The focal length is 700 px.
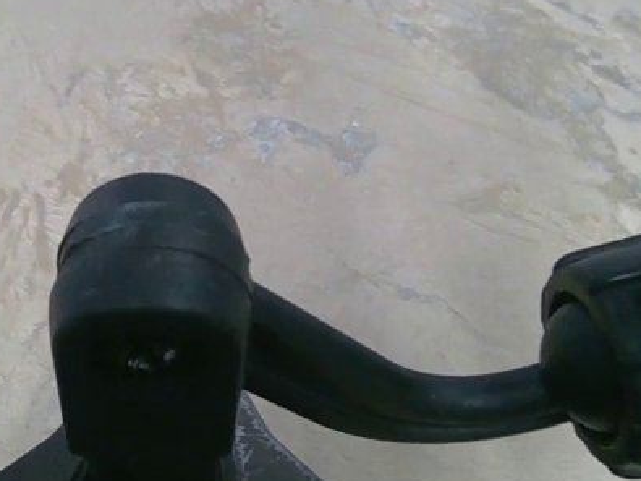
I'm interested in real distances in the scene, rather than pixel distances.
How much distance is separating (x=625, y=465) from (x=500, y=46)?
0.332m

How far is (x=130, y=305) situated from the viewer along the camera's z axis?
0.236ft

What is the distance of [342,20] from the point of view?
0.396 meters

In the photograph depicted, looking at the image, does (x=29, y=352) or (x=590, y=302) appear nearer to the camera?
(x=590, y=302)

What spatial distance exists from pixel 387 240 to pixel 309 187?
0.040 meters

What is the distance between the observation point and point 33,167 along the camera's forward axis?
0.275 meters

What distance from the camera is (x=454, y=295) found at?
272 mm

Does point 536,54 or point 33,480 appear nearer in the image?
point 33,480

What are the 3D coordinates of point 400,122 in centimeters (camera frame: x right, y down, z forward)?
(3.6, -5.5, 34.1)

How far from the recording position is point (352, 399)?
107 millimetres

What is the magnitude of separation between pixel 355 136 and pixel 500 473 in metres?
0.163

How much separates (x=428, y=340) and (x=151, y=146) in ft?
0.463

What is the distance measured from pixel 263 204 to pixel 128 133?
0.231 ft

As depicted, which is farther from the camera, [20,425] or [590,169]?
[590,169]

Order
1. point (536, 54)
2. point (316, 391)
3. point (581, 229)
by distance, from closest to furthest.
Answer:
point (316, 391)
point (581, 229)
point (536, 54)

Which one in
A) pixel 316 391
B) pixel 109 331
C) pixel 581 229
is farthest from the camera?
pixel 581 229

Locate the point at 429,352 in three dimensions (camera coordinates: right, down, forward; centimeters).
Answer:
(3.7, 4.0, 25.2)

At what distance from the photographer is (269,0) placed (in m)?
0.398

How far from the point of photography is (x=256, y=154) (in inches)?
12.05

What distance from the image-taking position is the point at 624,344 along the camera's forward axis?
0.104 meters

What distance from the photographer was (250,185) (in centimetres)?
29.2

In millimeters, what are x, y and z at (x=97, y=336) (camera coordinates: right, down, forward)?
(-24, 10, 73)

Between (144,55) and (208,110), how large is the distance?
52 millimetres
